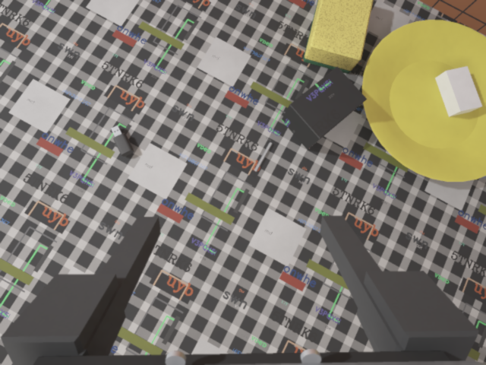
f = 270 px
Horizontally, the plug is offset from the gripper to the left.
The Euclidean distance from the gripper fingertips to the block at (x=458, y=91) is 13.6 inches.
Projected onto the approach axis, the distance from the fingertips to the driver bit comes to 7.1 inches.
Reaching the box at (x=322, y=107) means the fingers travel 3.5 inches to the right, 1.5 inches up and 6.6 inches forward.
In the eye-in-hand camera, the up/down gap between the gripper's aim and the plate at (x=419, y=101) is 1.6 inches up.
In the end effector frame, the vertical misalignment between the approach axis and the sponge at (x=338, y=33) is 4.5 inches up.
